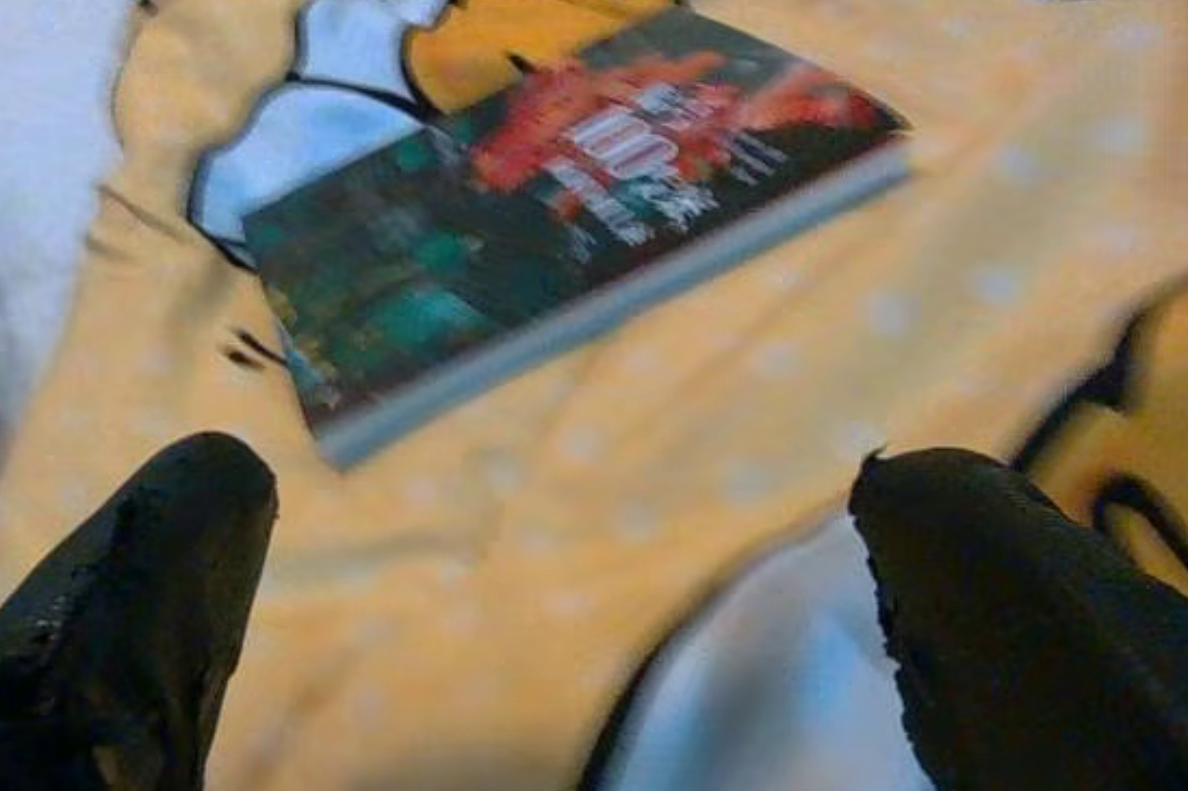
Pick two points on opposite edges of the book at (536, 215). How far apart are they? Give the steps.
Actual size ≈ 19.4 cm
Edges: (284, 347), (821, 67)
Apparent size = √((821 - 284)² + (347 - 67)²) = 606 px
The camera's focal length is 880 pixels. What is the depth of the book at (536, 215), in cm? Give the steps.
Depth = focal length × actual size / apparent size = 880 × 19.4 / 606 = 28.2 cm
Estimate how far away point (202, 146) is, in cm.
34.8
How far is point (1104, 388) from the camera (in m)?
0.156
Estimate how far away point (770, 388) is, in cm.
20.3
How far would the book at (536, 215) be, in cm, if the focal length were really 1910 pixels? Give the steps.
Depth = focal length × actual size / apparent size = 1910 × 19.4 / 606 = 61.1 cm
